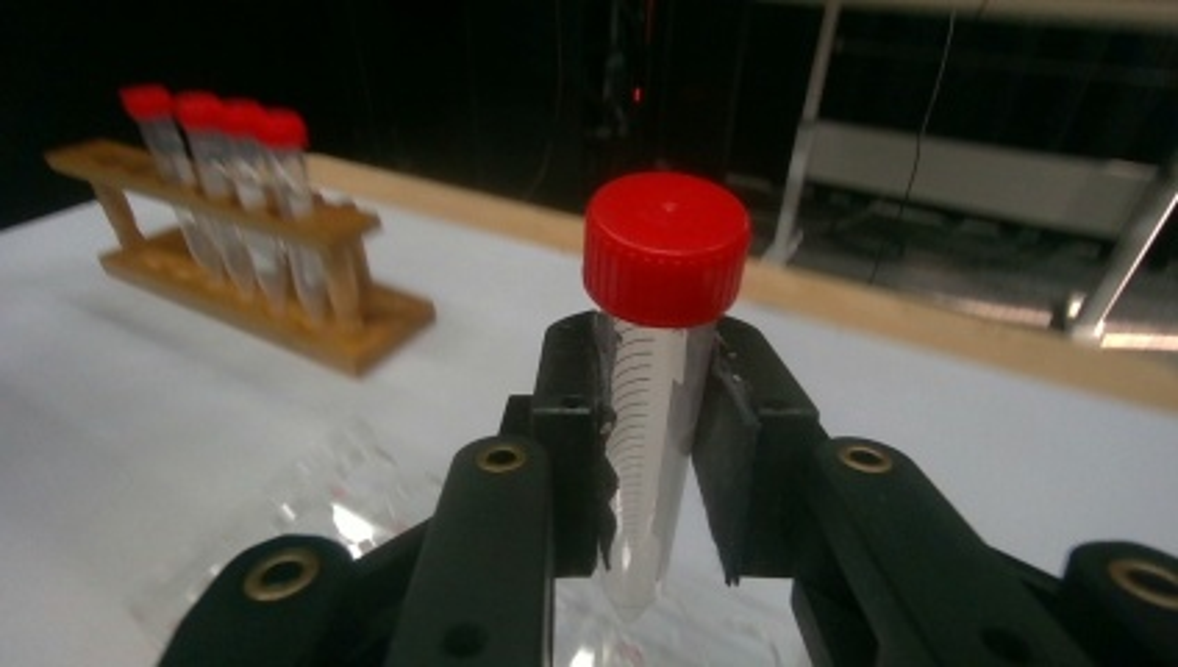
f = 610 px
**Question:** Is the gripper opening of 0.7 cm wide enough to fit around the red screw cap at pixel (668, 232)?
**Answer:** nope

**Question:** To end up at the wooden rack at pixel (379, 312), should the red screw cap at pixel (668, 232) be nudged left or right?
**Answer:** left

**Question:** Along the camera's depth axis, is the wooden rack at pixel (379, 312) farther or closer than the red screw cap at pixel (668, 232)?
**Answer:** farther

